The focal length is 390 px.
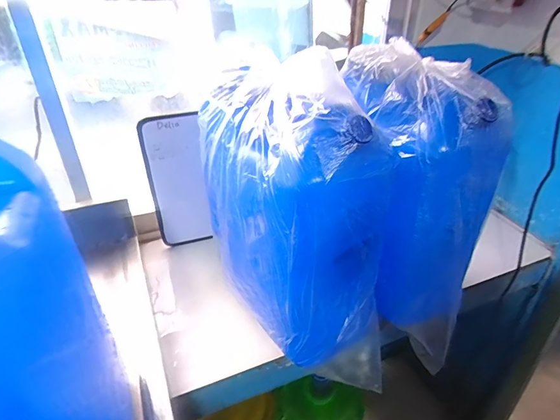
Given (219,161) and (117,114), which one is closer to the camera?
(219,161)

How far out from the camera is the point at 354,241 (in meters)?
0.52

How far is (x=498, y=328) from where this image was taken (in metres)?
1.02

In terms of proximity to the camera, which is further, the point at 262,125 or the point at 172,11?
the point at 172,11

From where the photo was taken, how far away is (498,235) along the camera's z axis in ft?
3.21

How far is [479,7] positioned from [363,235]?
70.4 centimetres

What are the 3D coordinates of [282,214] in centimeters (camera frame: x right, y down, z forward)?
(0.4, 0.6, 48.9)

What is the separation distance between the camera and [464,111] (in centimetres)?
51.0

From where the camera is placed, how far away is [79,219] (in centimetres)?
85.8

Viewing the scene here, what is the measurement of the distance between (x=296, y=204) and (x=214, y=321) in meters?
0.37

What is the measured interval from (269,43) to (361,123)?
45.9 cm

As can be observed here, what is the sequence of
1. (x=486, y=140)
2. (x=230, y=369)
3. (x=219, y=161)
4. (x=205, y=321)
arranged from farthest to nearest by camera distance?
(x=205, y=321) > (x=230, y=369) > (x=219, y=161) > (x=486, y=140)

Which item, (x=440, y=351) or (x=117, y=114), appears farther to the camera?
(x=117, y=114)

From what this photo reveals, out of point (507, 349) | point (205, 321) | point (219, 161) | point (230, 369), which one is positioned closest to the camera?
point (219, 161)

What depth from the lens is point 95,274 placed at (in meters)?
0.94

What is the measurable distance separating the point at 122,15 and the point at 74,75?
0.454ft

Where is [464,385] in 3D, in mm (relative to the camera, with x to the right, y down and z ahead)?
(561, 531, 1155)

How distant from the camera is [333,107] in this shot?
1.443 feet

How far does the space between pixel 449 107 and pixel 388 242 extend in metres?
0.21

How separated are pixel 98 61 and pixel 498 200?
974 mm

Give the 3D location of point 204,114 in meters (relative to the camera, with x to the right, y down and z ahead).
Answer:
(-0.114, -0.145, 0.606)

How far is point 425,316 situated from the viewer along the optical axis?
0.67 metres

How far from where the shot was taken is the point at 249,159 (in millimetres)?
524
